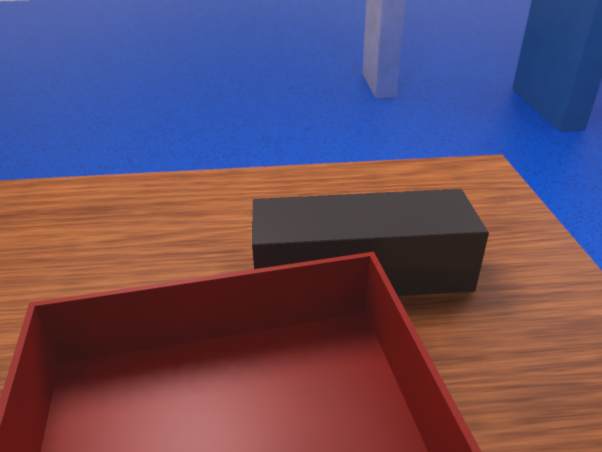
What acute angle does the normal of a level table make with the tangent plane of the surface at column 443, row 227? 90 deg
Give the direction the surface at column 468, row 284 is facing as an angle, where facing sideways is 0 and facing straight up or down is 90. 0 deg
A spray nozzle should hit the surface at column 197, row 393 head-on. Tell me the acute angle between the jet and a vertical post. 0 deg
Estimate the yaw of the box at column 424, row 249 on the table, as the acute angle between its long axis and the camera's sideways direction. 4 deg
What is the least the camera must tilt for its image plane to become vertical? 35 deg
